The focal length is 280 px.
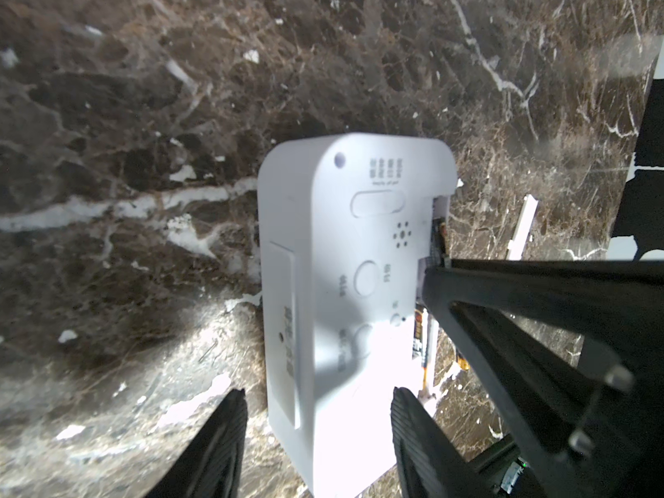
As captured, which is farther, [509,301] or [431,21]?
[431,21]

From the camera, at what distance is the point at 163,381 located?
110mm

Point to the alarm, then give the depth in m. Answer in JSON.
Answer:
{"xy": [346, 267], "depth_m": 0.093}

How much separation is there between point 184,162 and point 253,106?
0.114 ft

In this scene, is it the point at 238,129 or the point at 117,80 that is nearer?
the point at 117,80

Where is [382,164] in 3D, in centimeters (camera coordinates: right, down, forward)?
(1.6, -2.7, 9.4)

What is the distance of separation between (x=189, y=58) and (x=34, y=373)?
0.111 m

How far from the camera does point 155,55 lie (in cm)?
8.8

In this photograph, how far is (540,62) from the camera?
0.244 metres

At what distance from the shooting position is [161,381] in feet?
0.358

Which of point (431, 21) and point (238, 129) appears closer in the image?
point (238, 129)

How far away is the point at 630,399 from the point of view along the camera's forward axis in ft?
0.241

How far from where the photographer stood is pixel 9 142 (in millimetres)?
72

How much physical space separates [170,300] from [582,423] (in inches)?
5.35

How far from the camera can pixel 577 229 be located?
38.5 centimetres

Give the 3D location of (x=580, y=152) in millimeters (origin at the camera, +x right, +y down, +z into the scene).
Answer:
(286, -105, 340)

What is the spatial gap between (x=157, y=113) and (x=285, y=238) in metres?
0.060

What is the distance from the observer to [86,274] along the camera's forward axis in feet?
0.289
